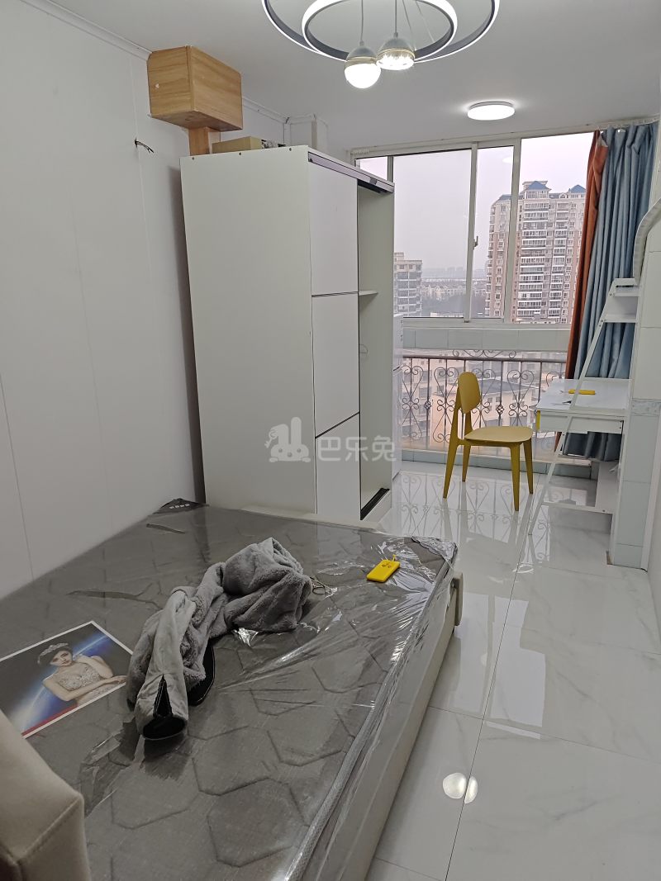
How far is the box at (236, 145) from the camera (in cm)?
261.3
